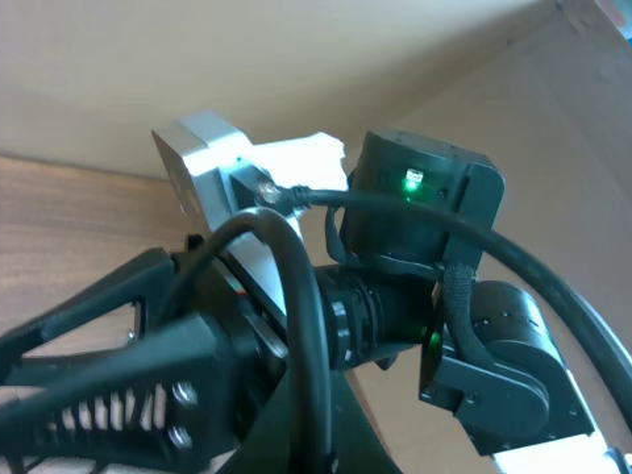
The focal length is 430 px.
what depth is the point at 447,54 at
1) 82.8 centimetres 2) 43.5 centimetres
1) 82.8 centimetres
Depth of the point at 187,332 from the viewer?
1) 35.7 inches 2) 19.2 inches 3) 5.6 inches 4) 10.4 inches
3) 5.6 inches
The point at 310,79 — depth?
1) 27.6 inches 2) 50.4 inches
1) 27.6 inches
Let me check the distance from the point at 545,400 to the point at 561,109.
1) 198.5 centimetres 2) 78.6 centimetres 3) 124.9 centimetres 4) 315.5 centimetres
2) 78.6 centimetres
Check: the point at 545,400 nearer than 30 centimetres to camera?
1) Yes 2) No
1) Yes
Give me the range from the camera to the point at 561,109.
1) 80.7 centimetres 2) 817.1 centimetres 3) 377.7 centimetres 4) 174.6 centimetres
1) 80.7 centimetres
